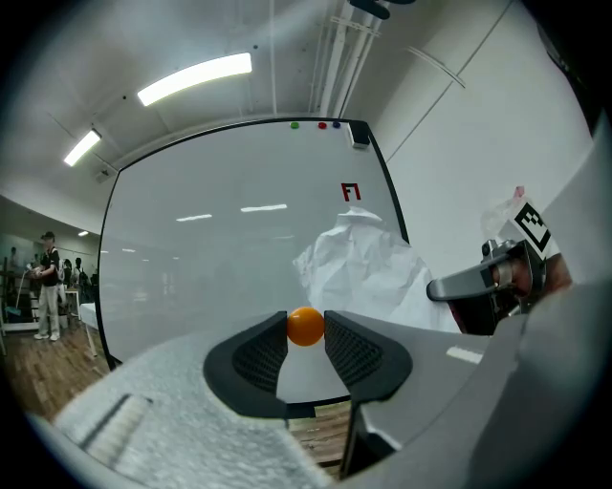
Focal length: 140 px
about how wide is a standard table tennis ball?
a standard table tennis ball is 40 mm across.
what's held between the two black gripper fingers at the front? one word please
ball
The surface at x=287, y=161 to the small orange ball @ x=304, y=327, how far? Give it in mm.
426 mm.
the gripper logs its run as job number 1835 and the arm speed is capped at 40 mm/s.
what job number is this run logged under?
it's logged as job number 1835.
ok so the surface at x=340, y=370 and the small orange ball @ x=304, y=327, which one is further away from the camera in this shot
The small orange ball @ x=304, y=327.
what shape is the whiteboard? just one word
rectangular
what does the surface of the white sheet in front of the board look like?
it's crumpled and full of wrinkles.
Which of the two, the surface at x=324, y=353 or the surface at x=193, y=180, is further from the camera?
The surface at x=193, y=180.
